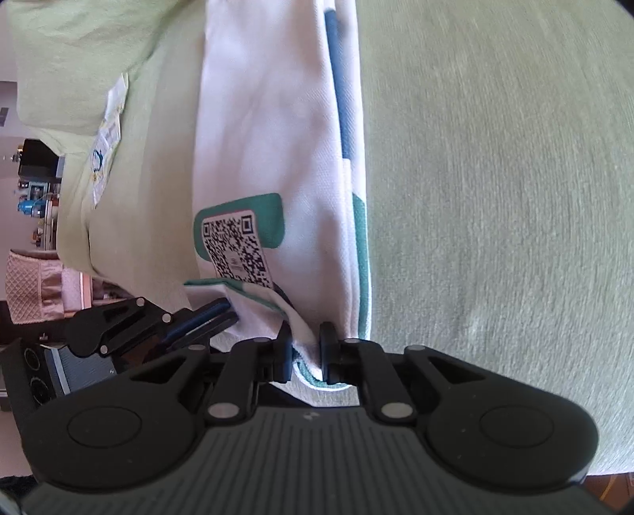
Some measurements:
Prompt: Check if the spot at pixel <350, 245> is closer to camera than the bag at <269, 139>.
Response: Yes

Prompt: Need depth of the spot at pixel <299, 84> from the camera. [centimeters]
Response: 14.7

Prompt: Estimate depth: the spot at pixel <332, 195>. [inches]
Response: 5.4

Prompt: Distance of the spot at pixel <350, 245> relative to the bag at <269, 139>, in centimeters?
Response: 7.9

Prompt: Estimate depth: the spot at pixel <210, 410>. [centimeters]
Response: 5.5

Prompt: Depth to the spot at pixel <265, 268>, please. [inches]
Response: 6.7

